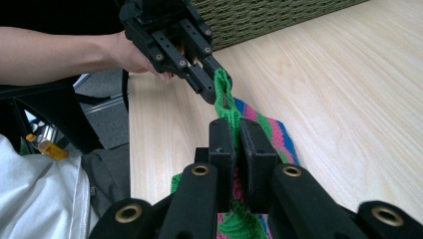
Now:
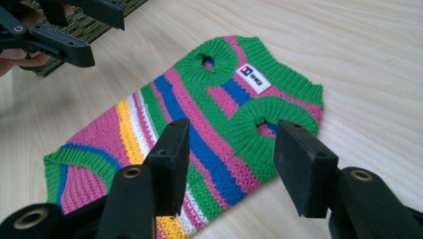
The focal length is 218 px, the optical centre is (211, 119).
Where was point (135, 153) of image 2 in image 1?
hidden
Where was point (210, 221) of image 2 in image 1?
out of view
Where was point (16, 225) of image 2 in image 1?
on the gripper
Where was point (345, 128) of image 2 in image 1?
out of view
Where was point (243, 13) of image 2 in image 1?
[414, 76]
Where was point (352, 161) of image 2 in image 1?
out of view
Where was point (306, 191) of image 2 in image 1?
on the gripper
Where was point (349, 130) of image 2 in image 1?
out of view
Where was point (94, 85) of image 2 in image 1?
[238, 88]
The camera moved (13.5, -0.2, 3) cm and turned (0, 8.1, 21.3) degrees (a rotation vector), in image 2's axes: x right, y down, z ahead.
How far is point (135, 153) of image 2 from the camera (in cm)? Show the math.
In image 1: hidden, so can't triangulate
Estimated depth ≈ 20.0 cm
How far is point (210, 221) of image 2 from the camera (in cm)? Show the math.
In image 1: out of view, so can't triangulate
Estimated depth ≈ 15.6 cm
